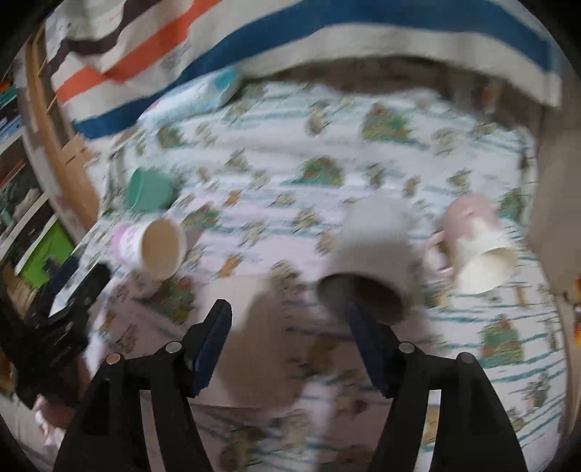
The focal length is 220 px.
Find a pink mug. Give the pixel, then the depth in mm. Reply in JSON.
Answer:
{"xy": [476, 240], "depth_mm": 163}

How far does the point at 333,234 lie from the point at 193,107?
0.323 meters

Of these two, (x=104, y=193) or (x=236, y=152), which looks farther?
(x=104, y=193)

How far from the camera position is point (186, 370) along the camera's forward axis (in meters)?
0.066

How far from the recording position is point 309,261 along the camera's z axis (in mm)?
265

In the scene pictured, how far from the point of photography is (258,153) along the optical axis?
0.360 metres

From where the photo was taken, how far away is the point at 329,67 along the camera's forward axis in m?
0.344

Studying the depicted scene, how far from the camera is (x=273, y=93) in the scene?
1.123ft

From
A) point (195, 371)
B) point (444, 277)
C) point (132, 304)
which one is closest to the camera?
point (195, 371)

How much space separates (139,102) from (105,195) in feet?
0.864

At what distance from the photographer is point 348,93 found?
0.284 metres

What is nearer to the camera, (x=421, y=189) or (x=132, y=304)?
(x=132, y=304)

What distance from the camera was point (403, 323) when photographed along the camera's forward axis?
0.625 feet

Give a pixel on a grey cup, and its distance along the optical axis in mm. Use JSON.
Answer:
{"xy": [374, 251], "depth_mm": 160}

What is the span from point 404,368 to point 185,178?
0.497 m

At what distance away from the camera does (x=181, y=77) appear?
1.160 ft

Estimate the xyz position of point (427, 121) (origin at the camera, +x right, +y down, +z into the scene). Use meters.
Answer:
(0.202, -0.182, 0.246)

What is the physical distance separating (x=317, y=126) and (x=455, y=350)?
13.35 inches

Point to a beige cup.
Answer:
[276, 338]

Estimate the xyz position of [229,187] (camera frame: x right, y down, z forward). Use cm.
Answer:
(-11.6, -10.9, 40.6)
